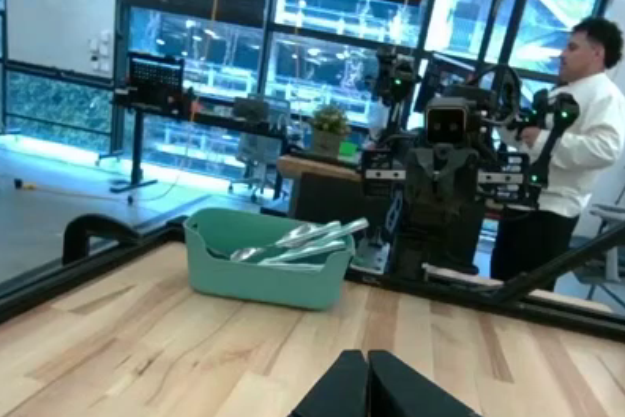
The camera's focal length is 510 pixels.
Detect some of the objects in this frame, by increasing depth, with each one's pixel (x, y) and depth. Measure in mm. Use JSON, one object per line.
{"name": "green plastic basket", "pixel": [226, 231], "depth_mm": 696}
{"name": "potted plant", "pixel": [329, 123], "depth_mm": 2225}
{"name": "standing desk", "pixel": [122, 97], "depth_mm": 3764}
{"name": "office chair", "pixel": [258, 154], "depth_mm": 3812}

